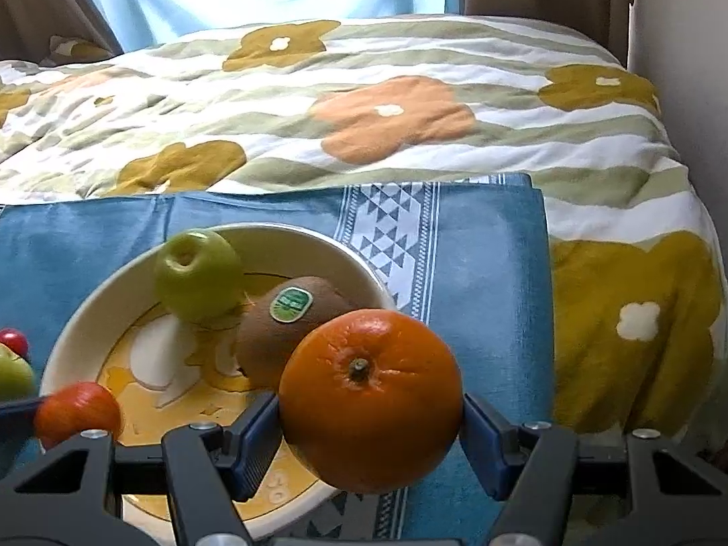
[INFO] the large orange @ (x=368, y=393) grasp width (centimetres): 4.8
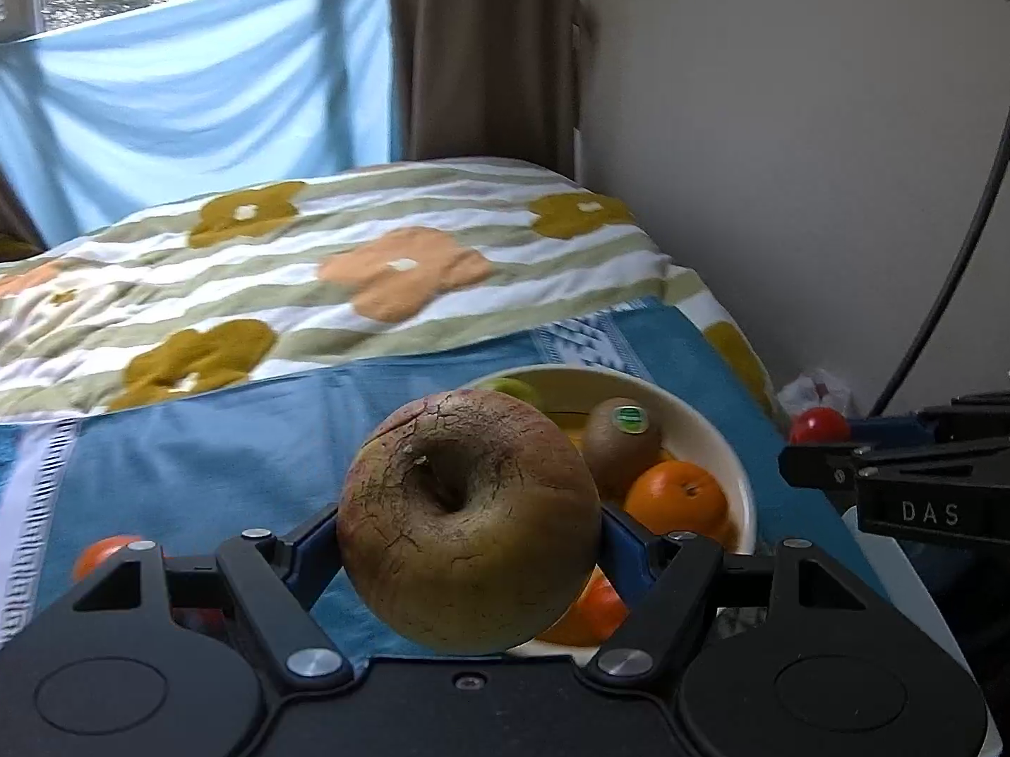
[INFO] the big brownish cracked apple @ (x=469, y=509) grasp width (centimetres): 6.3
